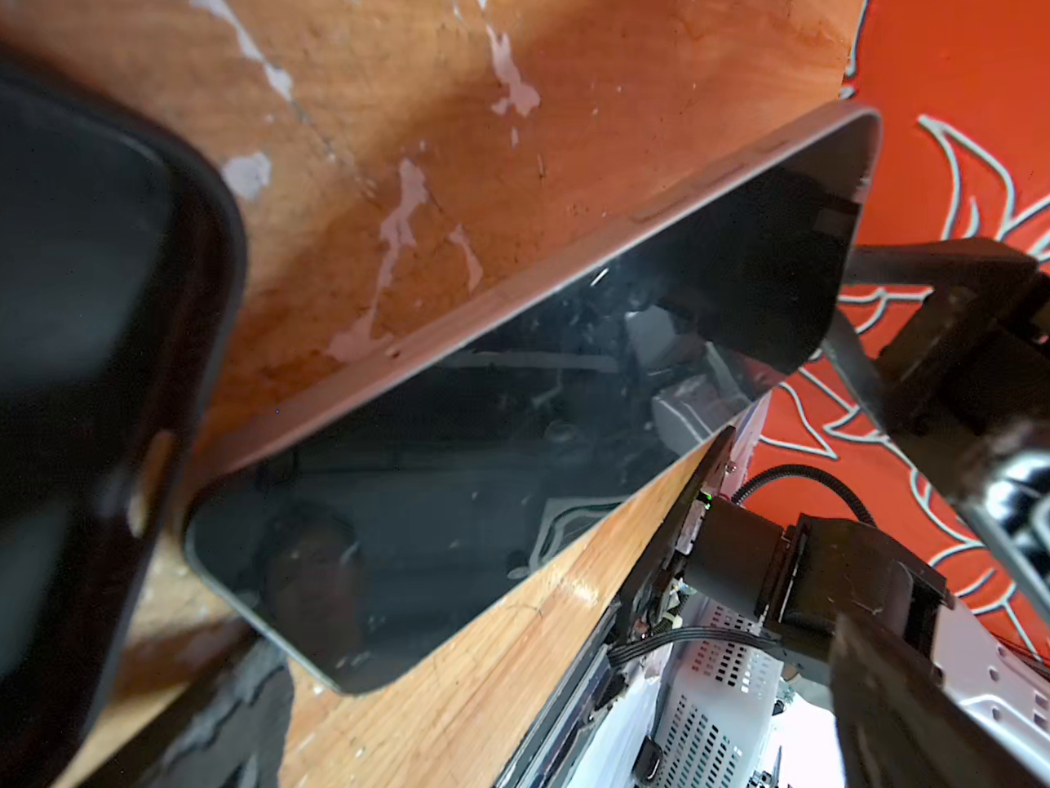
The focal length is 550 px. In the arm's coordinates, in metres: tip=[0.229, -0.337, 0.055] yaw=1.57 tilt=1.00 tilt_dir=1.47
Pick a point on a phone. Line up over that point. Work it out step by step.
Phone: pixel (376, 509)
Going straight down, the gripper lands at: (438, 583)
Error right in the image ≈ -0.007 m
Error up in the image ≈ 0.024 m
Image right, in the arm's axes = (cos(yaw), sin(yaw)) = (cos(1.57), sin(1.57)) = (0.001, 1.000)
Image up, in the arm's axes = (-sin(yaw), cos(yaw)) = (-1.000, 0.001)
Move = error right × image right + error up × image up = -0.007 × (0.001, 1.000) + 0.024 × (-1.000, 0.001) = (-0.024, -0.007) m
Goal = tip + move = (0.229, -0.337) + (-0.024, -0.007) = (0.205, -0.344) m
Distance to move = √((-0.024)² + (-0.007)²) = 0.025 m
Lined up to begin with (within 0.02 m)? 0.025 ≥ 0.02, so no
